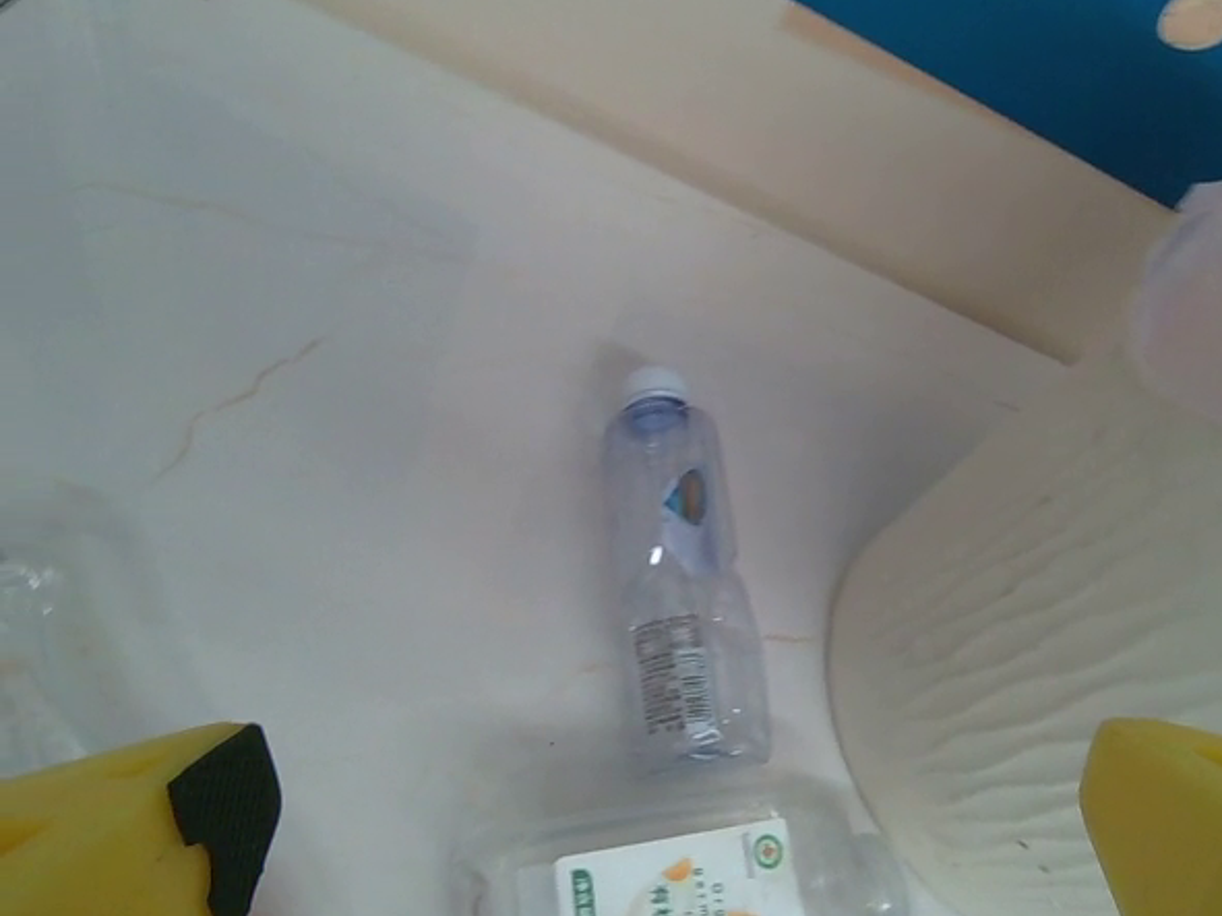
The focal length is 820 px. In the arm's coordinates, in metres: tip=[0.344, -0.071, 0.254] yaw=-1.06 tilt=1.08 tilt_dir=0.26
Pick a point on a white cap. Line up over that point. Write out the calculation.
White cap: pixel (646, 383)
Going straight down, the gripper lands at: (401, 909)
Error right in the image ≈ 0.072 m
Error up in the image ≈ 0.216 m
Image right, in the arm's axes = (cos(yaw), sin(yaw)) = (cos(-1.06), sin(-1.06)) = (0.489, -0.872)
Image up, in the arm's axes = (-sin(yaw), cos(yaw)) = (0.872, 0.489)
Move = error right × image right + error up × image up = 0.072 × (0.489, -0.872) + 0.216 × (0.872, 0.489) = (0.224, 0.043) m
Target = tip + move = (0.344, -0.071) + (0.224, 0.043) = (0.568, -0.028) m
Distance to move = √(0.224² + 0.043²) = 0.228 m
Lined up before the move (within 0.02 m)? 0.228 ≥ 0.02, so no
